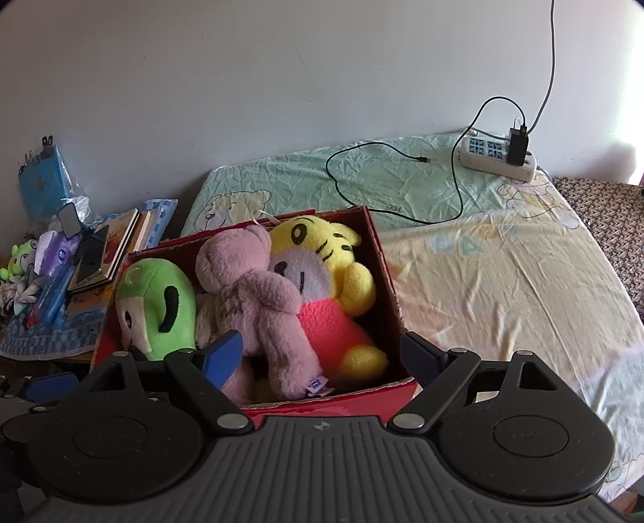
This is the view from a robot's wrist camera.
Operator: Work out how far the bed sheet at (503, 282) is from the point at (270, 289). I need it in cm. A rough figure will do. Number only.
Robot: 32
Operator: What's the z-distance of the pink bear at (250, 290) from the camera? I need it in cm. A rough figure will do. Number only.
Robot: 22
Operator: depth from camera for the power strip at (499, 157)
I need it in cm. A rough figure will do. Number only.
Robot: 50
Operator: How far do you reckon the point at (501, 280) is from the red cardboard box at (387, 278)? I need it in cm. A rough figure will do. Number only.
Robot: 23
